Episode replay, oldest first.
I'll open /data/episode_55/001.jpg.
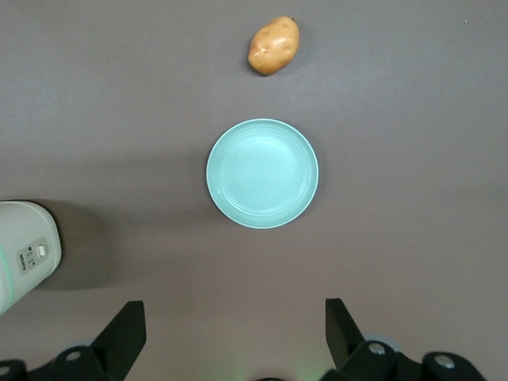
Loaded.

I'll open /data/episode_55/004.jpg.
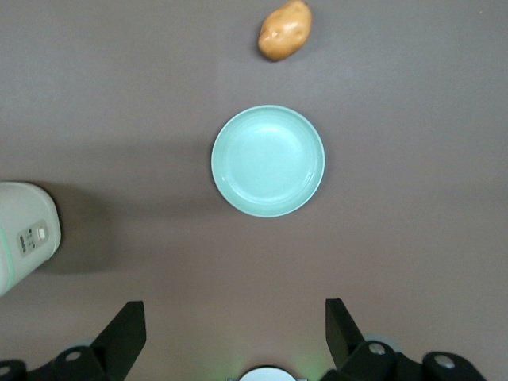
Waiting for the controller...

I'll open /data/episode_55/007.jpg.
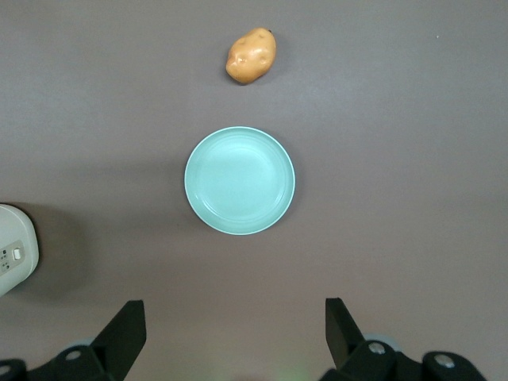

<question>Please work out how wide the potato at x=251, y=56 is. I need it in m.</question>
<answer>0.092 m</answer>
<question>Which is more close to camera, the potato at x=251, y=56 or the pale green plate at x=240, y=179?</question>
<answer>the potato</answer>
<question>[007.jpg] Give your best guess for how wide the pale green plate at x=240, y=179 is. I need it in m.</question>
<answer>0.201 m</answer>
